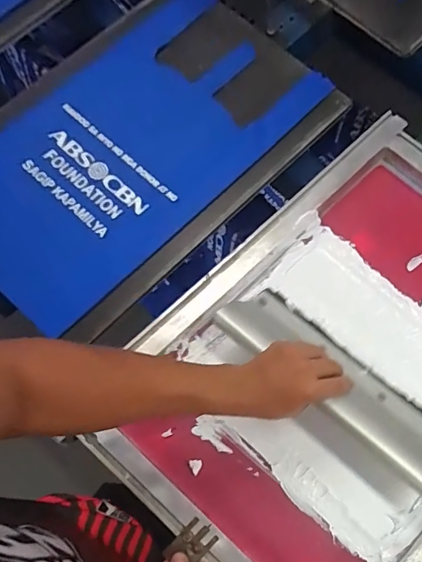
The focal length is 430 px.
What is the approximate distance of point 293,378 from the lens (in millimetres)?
433

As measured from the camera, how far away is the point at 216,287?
0.619 m

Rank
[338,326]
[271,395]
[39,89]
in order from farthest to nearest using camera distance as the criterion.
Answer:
[39,89], [338,326], [271,395]

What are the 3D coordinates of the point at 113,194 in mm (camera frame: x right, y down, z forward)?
(-134, -113, 780)

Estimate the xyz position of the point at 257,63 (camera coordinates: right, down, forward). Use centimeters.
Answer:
(9.5, -33.3, 83.0)

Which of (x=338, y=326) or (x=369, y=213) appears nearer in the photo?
(x=338, y=326)

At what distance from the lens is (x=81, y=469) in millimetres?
1058

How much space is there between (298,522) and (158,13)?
2.917 ft

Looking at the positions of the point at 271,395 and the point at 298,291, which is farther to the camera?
the point at 298,291

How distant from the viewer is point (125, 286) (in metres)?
0.692

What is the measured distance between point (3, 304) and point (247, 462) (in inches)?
17.93

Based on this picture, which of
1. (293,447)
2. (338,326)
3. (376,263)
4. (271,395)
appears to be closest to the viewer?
(271,395)

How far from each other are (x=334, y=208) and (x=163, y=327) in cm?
31.6

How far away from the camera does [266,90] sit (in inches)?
32.32

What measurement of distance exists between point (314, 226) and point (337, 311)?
15.3 centimetres

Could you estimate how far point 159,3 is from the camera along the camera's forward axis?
3.119 ft

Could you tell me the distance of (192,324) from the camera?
0.602 metres

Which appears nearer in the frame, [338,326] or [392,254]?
[338,326]

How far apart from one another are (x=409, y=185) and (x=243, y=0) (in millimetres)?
674

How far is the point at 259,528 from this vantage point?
47.7 cm

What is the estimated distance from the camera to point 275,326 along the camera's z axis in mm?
563

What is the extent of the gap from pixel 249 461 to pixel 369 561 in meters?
0.195

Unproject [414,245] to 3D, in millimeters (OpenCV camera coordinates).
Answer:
(305, -53, 624)
